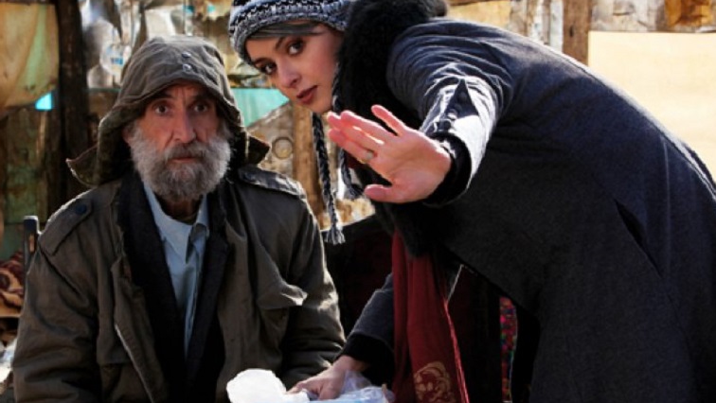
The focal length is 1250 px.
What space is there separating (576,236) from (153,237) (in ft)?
5.67

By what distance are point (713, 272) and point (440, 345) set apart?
0.56m

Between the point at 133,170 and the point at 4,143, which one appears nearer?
the point at 133,170

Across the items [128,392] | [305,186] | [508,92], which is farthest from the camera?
[305,186]

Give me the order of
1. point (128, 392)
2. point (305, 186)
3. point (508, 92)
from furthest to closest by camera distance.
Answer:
point (305, 186)
point (128, 392)
point (508, 92)

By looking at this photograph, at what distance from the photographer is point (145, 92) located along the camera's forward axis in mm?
3588

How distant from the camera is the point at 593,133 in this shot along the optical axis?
214cm

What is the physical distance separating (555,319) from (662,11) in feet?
18.7

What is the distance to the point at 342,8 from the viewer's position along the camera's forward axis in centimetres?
261

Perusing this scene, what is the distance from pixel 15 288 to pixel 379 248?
3255mm

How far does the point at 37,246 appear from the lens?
3596 mm

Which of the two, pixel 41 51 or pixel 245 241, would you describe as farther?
pixel 41 51

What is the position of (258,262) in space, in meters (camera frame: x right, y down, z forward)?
(-0.29, 0.18, 3.59)

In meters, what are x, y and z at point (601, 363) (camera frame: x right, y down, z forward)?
(0.41, 0.27, 2.10)

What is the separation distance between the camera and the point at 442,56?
206cm

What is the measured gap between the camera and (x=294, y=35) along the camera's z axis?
259cm

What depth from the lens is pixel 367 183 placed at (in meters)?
2.40

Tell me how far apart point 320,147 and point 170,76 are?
2.67 feet

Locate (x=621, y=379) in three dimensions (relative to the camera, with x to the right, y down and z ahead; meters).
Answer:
(0.44, 0.30, 2.09)

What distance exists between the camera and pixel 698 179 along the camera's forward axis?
220 cm

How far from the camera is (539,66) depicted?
216 centimetres

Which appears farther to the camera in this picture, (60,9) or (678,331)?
(60,9)

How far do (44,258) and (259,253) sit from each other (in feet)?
1.99
